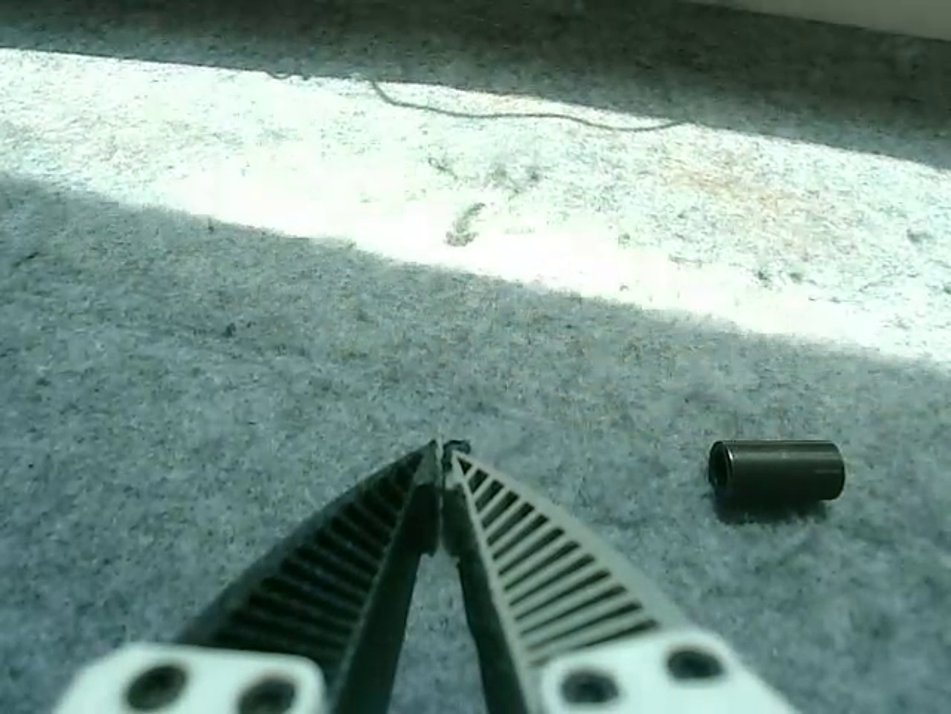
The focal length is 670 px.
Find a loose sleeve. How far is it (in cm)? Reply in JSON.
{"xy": [777, 469], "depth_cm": 19.6}
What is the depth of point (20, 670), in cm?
17.1
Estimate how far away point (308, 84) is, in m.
0.33
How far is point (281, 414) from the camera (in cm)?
21.9
